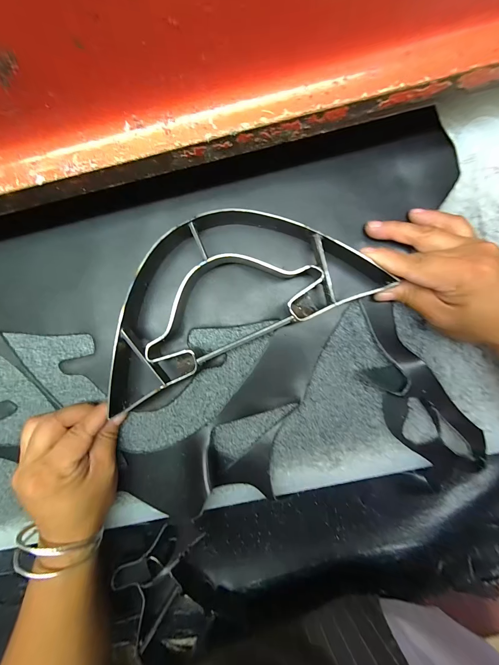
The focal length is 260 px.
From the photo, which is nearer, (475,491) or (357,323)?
(357,323)

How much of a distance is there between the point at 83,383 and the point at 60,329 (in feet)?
0.191

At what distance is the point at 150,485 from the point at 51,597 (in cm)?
9.8

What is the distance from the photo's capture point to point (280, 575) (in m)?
0.294

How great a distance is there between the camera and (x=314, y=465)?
26.3 centimetres

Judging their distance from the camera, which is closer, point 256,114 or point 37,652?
point 256,114

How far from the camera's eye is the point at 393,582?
0.284 m

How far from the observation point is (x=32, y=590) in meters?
0.210

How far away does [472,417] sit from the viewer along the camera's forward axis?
0.847ft

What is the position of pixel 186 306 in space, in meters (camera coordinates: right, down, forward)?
(-0.061, -0.025, 0.255)

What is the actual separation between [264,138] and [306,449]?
10.71 inches

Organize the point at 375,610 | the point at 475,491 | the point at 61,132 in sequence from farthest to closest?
the point at 475,491, the point at 375,610, the point at 61,132

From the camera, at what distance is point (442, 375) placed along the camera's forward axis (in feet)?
0.843

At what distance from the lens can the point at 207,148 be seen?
0.189m

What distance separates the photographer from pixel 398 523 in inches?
11.64

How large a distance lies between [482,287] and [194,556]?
38.2 cm

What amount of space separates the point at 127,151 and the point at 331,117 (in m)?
0.146

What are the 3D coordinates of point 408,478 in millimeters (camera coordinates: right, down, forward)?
(174, 159, 286)

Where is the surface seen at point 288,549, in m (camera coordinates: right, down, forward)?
(0.044, 0.247, 0.298)

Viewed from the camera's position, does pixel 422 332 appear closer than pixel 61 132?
No

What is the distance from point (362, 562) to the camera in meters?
0.291

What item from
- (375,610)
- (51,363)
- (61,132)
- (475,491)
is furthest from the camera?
(475,491)

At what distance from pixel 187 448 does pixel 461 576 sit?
0.322 m
